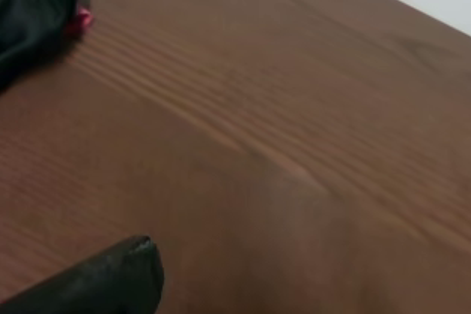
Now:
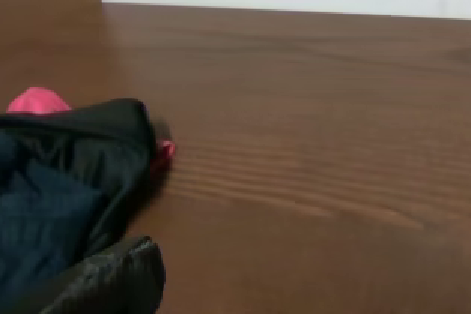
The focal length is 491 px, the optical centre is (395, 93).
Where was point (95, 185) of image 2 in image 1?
out of view
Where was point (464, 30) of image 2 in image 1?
[419, 23]
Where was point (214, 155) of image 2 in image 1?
[134, 45]
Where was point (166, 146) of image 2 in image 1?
[83, 14]
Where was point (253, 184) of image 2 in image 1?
[168, 90]
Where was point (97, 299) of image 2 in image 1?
on the gripper
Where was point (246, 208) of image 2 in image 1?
[153, 111]
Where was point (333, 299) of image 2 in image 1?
[219, 233]
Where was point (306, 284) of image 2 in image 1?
[195, 210]
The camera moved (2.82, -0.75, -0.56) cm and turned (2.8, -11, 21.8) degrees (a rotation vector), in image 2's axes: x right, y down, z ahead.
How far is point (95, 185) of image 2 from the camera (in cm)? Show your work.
In image 1: out of view, so can't triangulate
Depth by eye ≈ 32.8 cm
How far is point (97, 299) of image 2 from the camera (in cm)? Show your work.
In image 1: it moves with the camera, so can't triangulate
Depth by eye ≈ 7.5 cm
